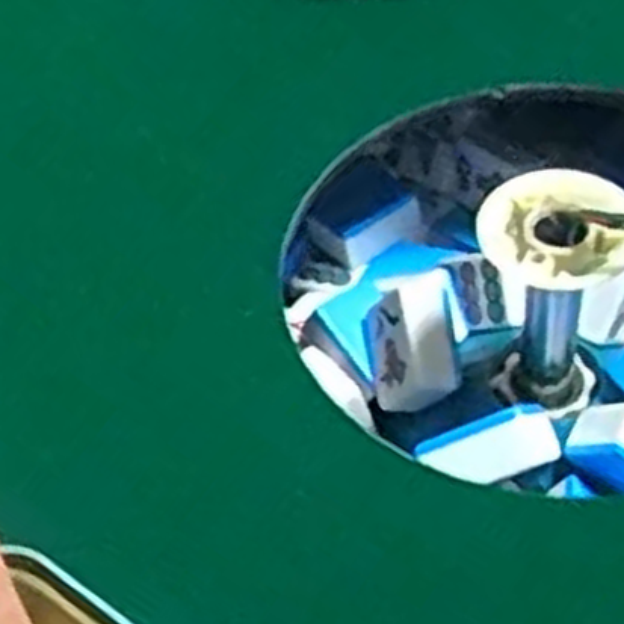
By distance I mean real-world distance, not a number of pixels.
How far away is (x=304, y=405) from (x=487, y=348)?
5.61 inches

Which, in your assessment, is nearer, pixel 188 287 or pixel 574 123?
pixel 188 287

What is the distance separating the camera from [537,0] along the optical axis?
522 mm

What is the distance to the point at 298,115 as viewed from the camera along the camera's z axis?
0.476m

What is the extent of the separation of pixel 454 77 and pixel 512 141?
2.94 inches

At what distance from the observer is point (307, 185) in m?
0.445

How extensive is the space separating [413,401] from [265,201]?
101mm

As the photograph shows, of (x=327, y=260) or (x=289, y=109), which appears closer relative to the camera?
(x=289, y=109)

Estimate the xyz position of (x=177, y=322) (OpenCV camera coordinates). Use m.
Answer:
(-0.047, 0.004, 0.412)

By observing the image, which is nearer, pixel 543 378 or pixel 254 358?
pixel 254 358

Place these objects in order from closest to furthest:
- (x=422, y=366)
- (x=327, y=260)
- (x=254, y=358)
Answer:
(x=254, y=358) → (x=422, y=366) → (x=327, y=260)

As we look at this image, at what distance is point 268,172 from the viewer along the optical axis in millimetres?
454

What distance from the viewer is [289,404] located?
38.2cm

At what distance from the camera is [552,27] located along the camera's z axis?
1.645 feet

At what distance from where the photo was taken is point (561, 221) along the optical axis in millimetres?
407

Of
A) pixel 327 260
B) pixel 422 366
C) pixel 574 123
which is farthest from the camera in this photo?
pixel 327 260

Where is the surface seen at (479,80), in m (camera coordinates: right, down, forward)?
(0.069, -0.094, 0.483)

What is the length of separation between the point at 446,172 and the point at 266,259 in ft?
0.589

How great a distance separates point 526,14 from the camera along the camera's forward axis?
1.686 feet

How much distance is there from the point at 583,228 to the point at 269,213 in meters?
0.115

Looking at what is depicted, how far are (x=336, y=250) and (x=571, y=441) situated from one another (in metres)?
0.163

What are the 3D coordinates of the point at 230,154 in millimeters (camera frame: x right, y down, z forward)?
(-32, -62, 469)

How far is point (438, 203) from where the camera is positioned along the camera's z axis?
1.906ft
